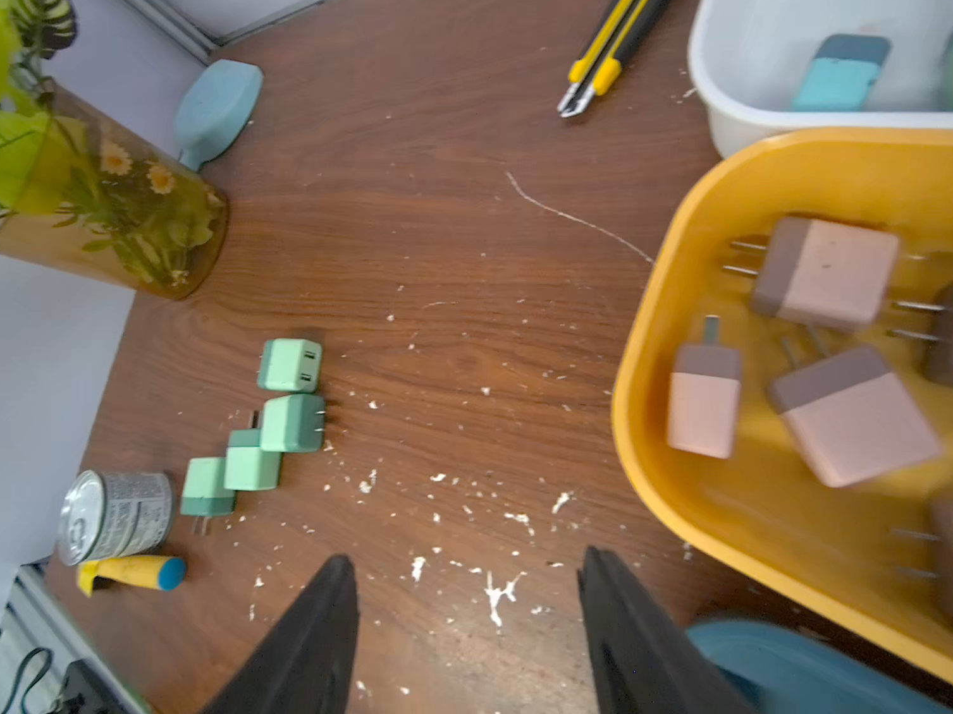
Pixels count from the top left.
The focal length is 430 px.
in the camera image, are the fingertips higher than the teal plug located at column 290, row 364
No.

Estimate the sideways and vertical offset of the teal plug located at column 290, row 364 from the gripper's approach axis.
The alignment correction needed for the teal plug located at column 290, row 364 in the gripper frame is 5.7 inches left and 3.8 inches down.

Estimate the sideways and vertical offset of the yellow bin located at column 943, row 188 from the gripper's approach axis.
In the gripper's own frame, pointing the fingers straight at the yellow bin located at column 943, row 188 calls for a shift of 7.5 inches right and 2.5 inches up.

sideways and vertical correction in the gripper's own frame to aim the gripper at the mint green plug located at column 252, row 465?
In the gripper's own frame, pointing the fingers straight at the mint green plug located at column 252, row 465 calls for a shift of 6.8 inches left and 6.4 inches down.

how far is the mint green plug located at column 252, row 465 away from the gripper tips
From the fingertips, the distance to the mint green plug located at column 252, row 465 comes to 12.5 inches.

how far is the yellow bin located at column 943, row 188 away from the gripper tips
From the fingertips, the distance to the yellow bin comes to 9.0 inches.

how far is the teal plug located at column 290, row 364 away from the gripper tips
From the fingertips, the distance to the teal plug located at column 290, row 364 comes to 12.2 inches.

